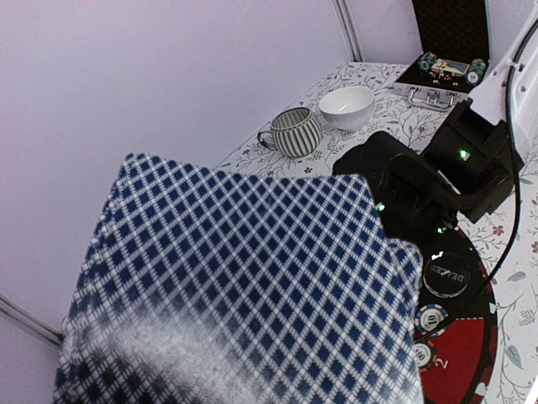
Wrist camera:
In the wrist camera image, what side-to-side and up-down translation aligns the tool tip with the bowed blue-backed playing card near x=230, y=288? Don't use digits.
One centimetre to the left, then five centimetres up
